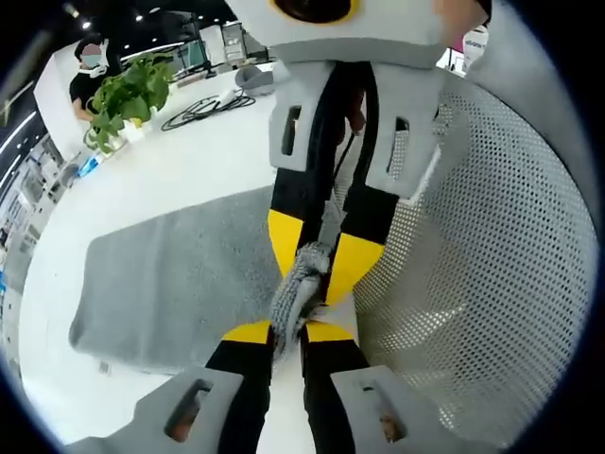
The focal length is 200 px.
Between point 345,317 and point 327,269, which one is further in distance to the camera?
point 345,317

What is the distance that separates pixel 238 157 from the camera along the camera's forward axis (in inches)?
11.55

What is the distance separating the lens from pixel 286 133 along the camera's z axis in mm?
95

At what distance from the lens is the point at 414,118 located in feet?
0.203

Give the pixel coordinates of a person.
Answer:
[90,66]

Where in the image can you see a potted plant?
(128, 99)

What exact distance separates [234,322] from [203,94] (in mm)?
960

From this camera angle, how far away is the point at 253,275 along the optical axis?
15.6 centimetres

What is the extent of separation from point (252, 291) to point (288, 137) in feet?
0.368

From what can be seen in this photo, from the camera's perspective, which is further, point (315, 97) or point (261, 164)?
point (261, 164)

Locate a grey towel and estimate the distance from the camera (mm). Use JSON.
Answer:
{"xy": [170, 274], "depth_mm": 162}

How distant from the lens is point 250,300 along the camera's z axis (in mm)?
144

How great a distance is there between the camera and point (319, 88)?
7.8 cm

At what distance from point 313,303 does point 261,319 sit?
5.2 cm

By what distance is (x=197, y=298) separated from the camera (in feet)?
0.484

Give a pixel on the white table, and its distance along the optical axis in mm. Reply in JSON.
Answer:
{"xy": [189, 162], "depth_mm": 310}

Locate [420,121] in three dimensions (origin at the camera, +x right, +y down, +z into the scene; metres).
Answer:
(0.051, -0.044, 0.061)

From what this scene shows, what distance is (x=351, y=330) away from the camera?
14.0 cm

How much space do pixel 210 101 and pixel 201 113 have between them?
16.5 cm

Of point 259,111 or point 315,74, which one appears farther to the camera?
point 259,111

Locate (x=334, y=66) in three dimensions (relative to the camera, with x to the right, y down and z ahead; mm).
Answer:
(19, -79, 71)
